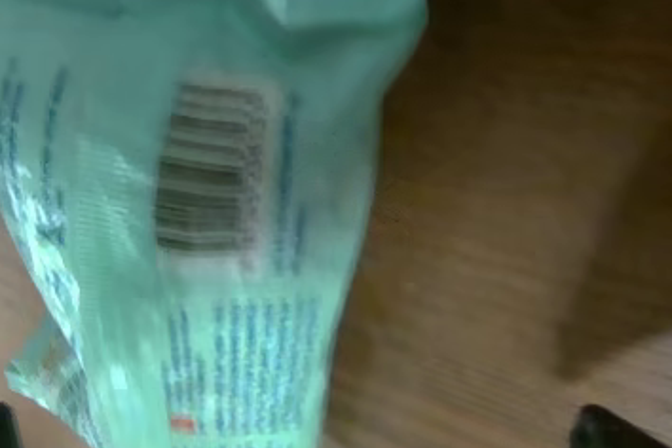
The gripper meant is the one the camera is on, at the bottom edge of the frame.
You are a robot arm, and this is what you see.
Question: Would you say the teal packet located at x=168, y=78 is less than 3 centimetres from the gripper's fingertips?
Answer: no

